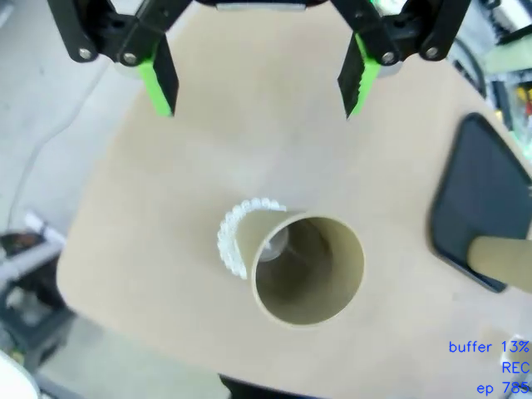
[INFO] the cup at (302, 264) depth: 0.31 meters
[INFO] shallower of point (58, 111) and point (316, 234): point (316, 234)
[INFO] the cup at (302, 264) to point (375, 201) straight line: 0.15 meters
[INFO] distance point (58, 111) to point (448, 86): 1.44 meters
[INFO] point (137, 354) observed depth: 1.26 meters
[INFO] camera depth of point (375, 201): 0.39 meters
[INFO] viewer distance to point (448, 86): 0.42 meters
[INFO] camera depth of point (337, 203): 0.38 meters
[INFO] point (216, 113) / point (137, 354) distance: 1.40 meters
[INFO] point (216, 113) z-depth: 0.34 meters
